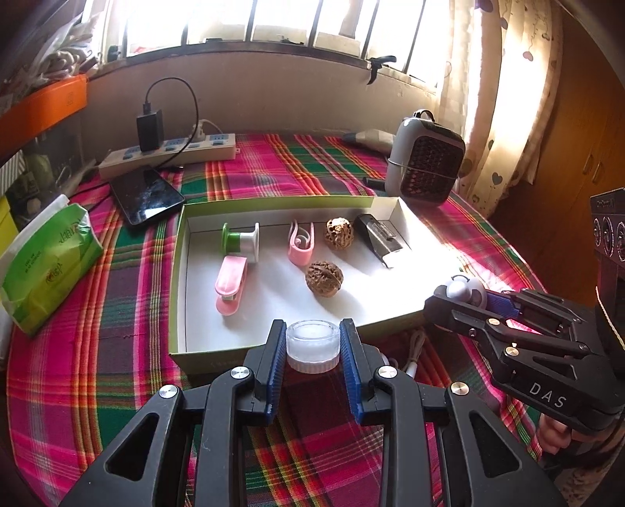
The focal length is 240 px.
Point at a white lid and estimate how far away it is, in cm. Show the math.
Position in the image: (313, 346)
Edges: (313, 319), (313, 374)
Apparent size = 374 − 319 = 55 px
True size ≈ 2.7 cm
Depth = focal length × true size / apparent size = 240 × 2.7 / 55 = 11.8 cm
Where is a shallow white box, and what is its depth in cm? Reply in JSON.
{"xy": [178, 273], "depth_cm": 16.1}
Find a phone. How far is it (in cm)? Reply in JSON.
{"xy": [147, 195], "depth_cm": 24.3}
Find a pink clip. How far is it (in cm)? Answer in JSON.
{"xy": [301, 244], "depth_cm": 22.1}
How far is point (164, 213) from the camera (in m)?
0.231
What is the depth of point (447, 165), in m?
0.293
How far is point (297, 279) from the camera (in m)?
0.207
